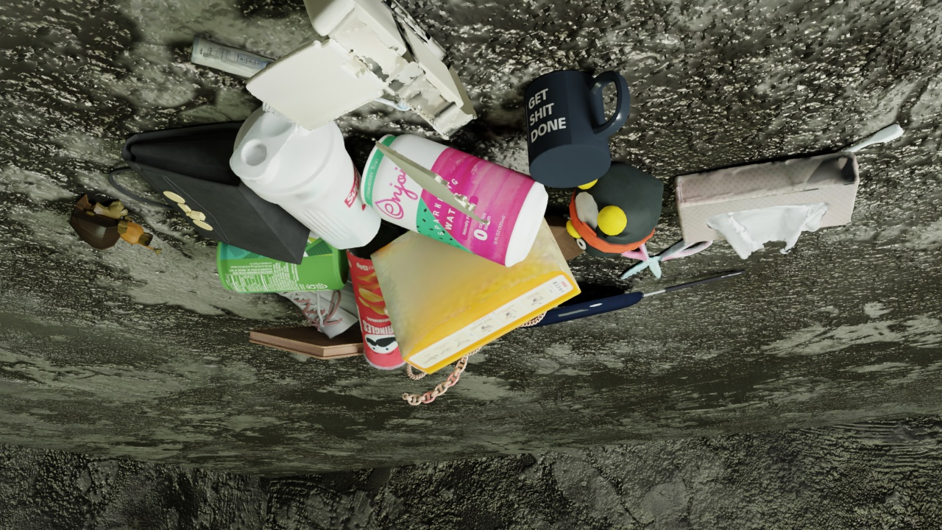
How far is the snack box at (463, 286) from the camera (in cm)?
73.6
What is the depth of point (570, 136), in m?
0.56
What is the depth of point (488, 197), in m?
0.61
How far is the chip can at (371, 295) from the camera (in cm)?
89.7
